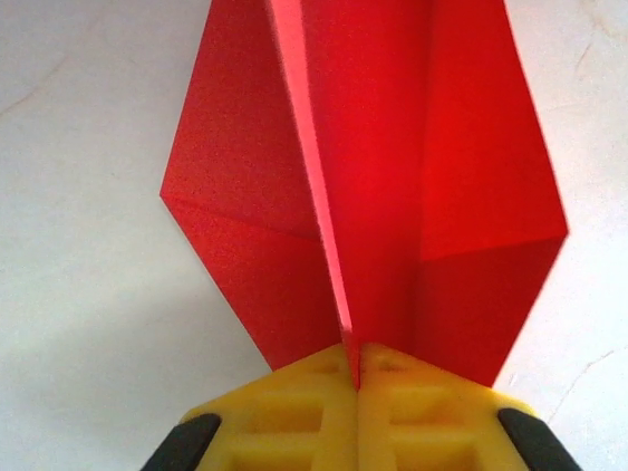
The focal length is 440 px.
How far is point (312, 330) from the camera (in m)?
0.10
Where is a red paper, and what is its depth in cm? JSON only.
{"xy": [359, 172], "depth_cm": 9.5}
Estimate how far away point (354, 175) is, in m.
0.10
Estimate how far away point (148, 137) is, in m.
0.09
